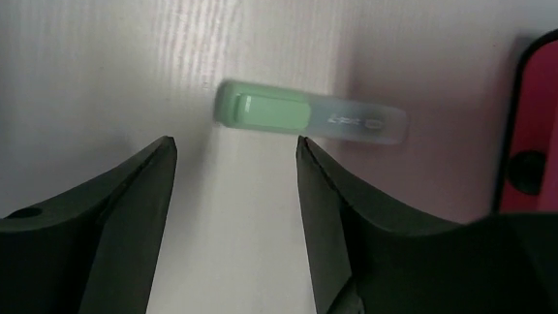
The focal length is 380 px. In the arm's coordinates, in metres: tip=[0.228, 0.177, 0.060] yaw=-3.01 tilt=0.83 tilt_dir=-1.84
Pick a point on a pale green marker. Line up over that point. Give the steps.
Pale green marker: pixel (308, 118)
Where the gripper would land: (200, 122)
Offset right in the picture ≈ 0.057 m
Offset up in the picture ≈ 0.001 m
Picture right, in the arm's axes = (cos(yaw), sin(yaw)) = (cos(-3.01), sin(-3.01)) = (-0.991, -0.131)
Picture up, in the arm's axes = (-sin(yaw), cos(yaw)) = (0.131, -0.991)
Move = offset right × picture right + offset up × picture up = 0.057 × (-0.991, -0.131) + 0.001 × (0.131, -0.991) = (-0.056, -0.008) m
Target = tip + move = (0.228, 0.177) + (-0.056, -0.008) = (0.172, 0.169) m
Length of the move = √((-0.056)² + (-0.008)²) = 0.057 m
Already lined up (within 0.02 m)? 0.057 ≥ 0.02, so no
